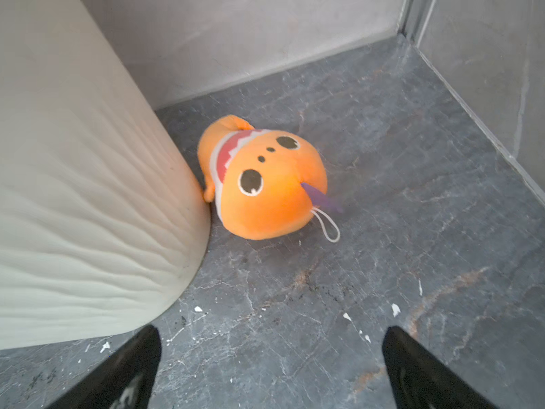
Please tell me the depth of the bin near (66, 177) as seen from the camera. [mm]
116 mm.
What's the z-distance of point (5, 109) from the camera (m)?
0.089 m.
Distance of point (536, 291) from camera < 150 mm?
No.
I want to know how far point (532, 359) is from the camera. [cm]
19.4 cm.
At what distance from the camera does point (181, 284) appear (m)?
0.253 m.
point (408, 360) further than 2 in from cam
Yes.
